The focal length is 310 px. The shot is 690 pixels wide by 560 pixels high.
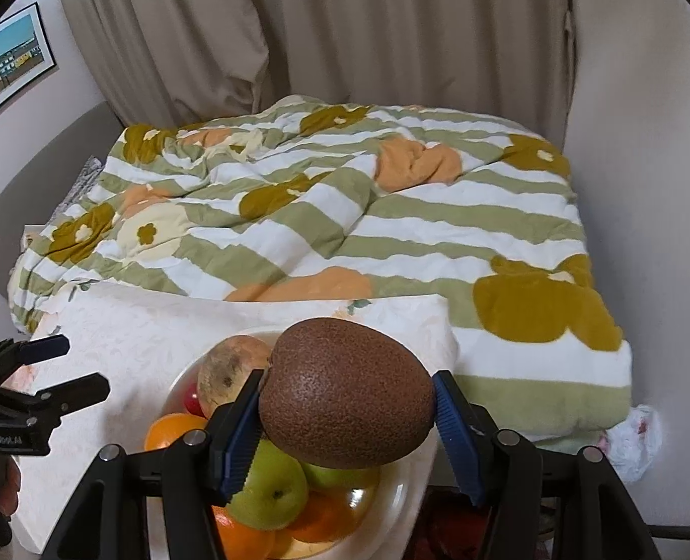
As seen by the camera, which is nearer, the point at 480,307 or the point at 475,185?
the point at 480,307

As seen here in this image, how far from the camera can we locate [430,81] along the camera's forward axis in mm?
977

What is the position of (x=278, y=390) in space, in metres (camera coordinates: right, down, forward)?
(-0.021, 0.034, 0.089)

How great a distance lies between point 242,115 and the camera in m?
1.21

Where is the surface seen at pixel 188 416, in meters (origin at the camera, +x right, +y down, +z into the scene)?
(-0.099, 0.085, 0.163)

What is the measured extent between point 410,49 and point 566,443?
4.060ft

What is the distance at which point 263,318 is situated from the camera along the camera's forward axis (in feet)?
0.99

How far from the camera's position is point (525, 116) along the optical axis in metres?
0.96

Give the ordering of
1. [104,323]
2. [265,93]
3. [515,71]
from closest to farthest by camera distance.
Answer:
[104,323] → [515,71] → [265,93]

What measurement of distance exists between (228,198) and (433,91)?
0.87 metres

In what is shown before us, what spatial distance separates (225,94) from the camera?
3.610 ft

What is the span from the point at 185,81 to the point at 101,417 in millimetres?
1378

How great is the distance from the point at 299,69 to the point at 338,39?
207mm

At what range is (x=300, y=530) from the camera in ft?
0.46

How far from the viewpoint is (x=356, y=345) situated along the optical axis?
9.5 centimetres

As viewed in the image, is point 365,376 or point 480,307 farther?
point 480,307

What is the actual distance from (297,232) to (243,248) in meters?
0.10

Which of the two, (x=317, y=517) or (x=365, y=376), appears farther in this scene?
(x=317, y=517)

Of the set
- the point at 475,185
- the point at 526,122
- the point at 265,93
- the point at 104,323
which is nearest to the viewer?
the point at 104,323

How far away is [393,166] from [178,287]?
54.1 centimetres

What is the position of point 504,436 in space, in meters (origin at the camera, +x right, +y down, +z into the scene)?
(0.043, 0.041, 0.067)

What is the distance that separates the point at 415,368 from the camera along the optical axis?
98 millimetres

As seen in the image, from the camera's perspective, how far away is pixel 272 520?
0.391 feet
